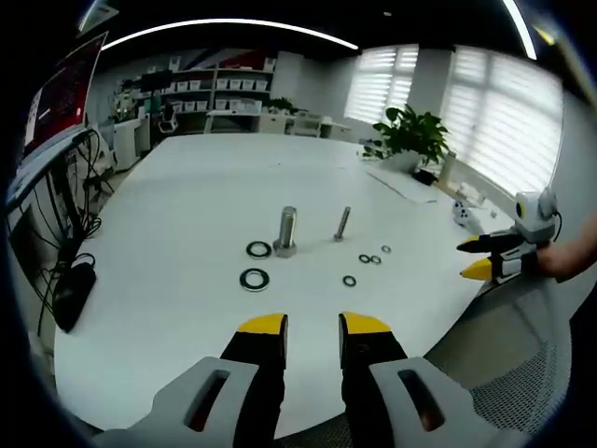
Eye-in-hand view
Question: The point at (307, 119) is less than 3.7 m from camera, true?
[1] Yes [2] No
Answer: [1] Yes

Question: The point at (379, 270) is less than 0.16 m from camera, true?
[1] No [2] Yes
Answer: [1] No

Question: The point at (171, 171) is less than 0.3 m from camera, true?
[1] No [2] Yes
Answer: [1] No

